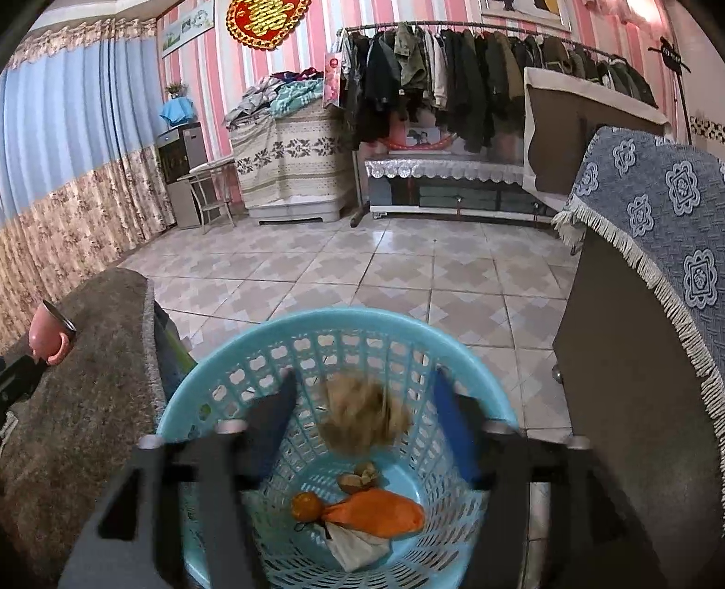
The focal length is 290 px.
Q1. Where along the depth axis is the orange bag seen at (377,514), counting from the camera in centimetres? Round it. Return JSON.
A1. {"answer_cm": 26}

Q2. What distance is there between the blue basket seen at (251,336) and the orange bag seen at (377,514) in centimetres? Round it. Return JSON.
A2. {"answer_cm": 25}

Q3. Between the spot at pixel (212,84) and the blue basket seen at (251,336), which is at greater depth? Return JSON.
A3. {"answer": "spot at pixel (212,84)"}

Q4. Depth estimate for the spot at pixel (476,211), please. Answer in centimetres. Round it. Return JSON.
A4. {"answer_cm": 168}

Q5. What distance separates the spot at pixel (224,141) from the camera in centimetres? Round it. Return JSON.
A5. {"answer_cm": 218}

